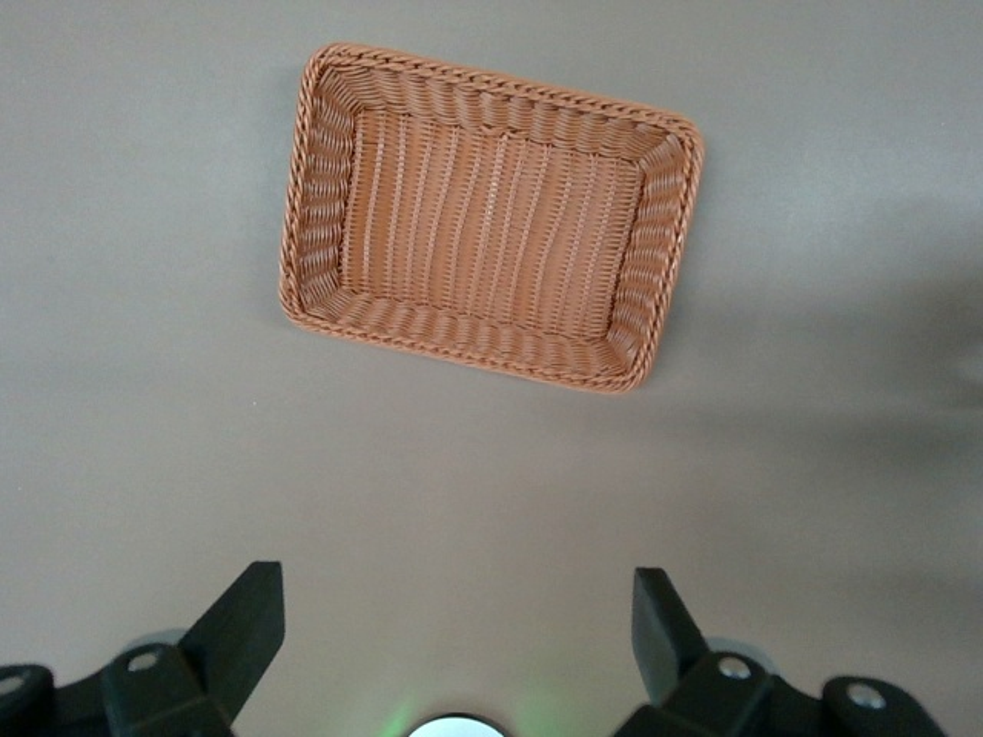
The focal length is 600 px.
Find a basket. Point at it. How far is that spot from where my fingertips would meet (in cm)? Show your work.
Where the fingertips would meet: pixel (459, 600), depth ≈ 16.4 cm
Basket: pixel (489, 221), depth ≈ 57.2 cm
Ahead = object depth - fingertip depth = 57.2 - 16.4 = 40.8 cm
Right of the fingertips ≈ 0.3 cm
Down from the fingertips ≈ -21.0 cm
Straight-line distance = √(ahead² + right² + down²) = √(40.8² + 0.3² + (-21.0)²) = 45.9 cm
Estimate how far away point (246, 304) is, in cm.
60.4
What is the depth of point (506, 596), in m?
0.670
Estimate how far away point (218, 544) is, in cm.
66.8
